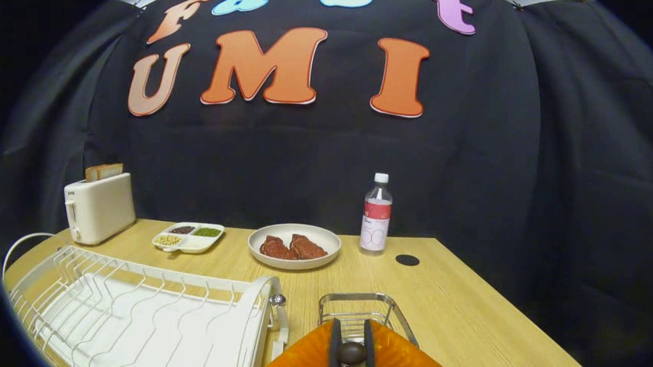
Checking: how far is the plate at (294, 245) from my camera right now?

47.4cm

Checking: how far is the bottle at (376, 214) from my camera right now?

49.4cm

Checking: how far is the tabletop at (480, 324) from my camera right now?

25.1cm

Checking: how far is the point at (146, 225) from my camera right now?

54.2cm

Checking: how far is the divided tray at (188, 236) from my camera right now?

48.7cm

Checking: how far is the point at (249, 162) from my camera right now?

63.4cm

